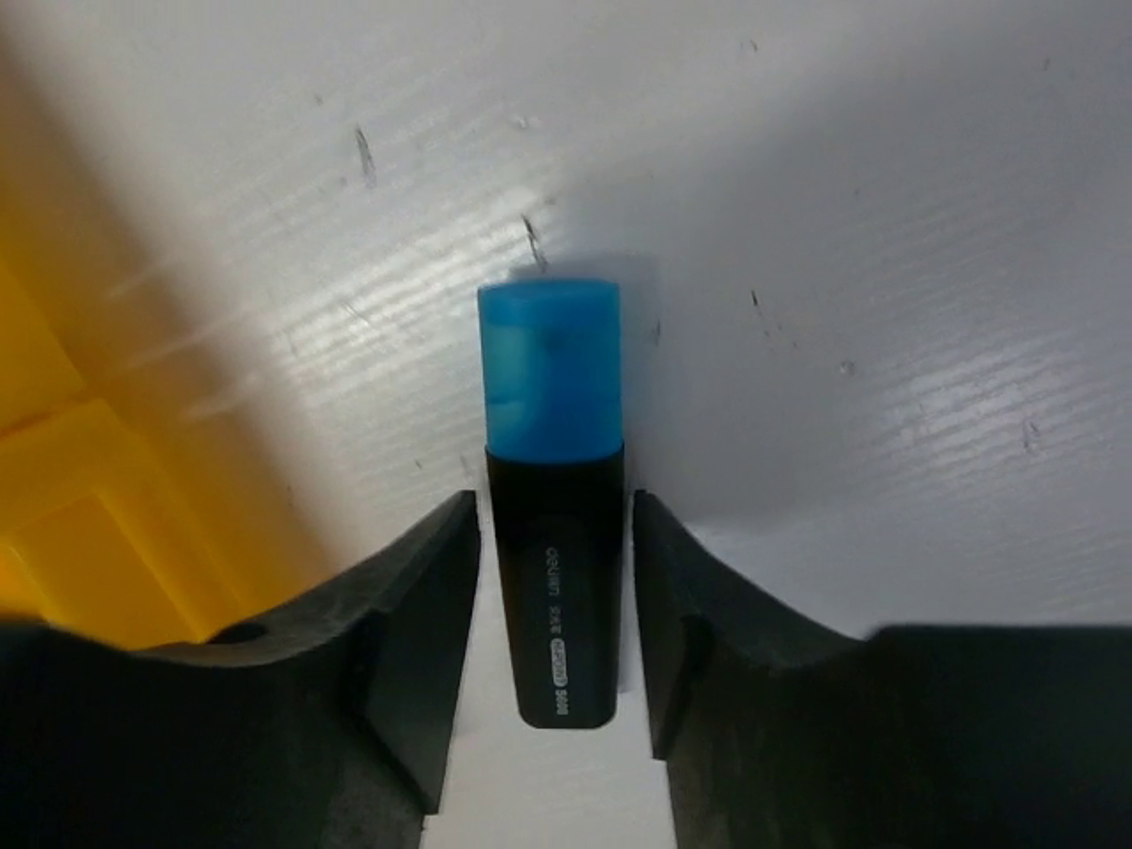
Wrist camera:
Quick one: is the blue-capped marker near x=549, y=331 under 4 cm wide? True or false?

true

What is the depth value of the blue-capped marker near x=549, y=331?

around 12.0 cm

